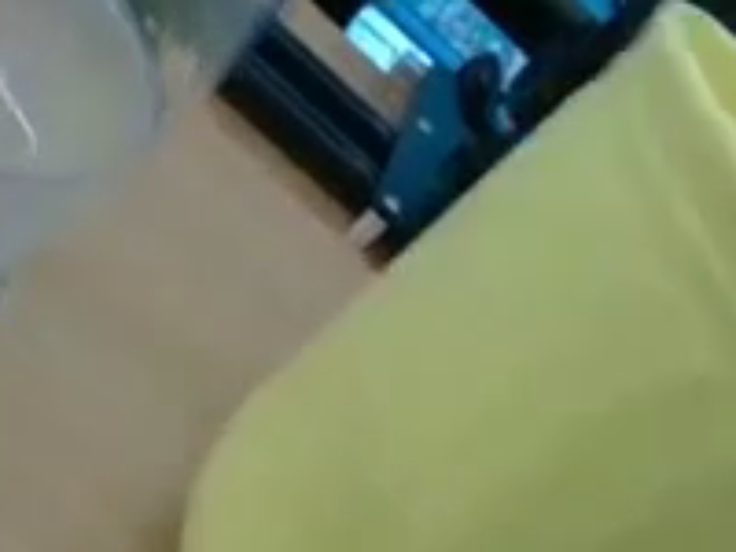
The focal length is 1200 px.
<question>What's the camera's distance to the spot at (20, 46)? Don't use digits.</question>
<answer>Twenty-one centimetres.</answer>
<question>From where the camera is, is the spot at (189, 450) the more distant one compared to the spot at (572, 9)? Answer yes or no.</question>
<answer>No.</answer>
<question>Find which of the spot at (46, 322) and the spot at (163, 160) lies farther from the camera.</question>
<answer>The spot at (163, 160).</answer>
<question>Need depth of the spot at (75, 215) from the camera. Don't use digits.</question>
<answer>Nineteen centimetres.</answer>
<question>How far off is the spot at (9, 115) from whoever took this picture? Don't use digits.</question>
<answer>Twenty centimetres.</answer>
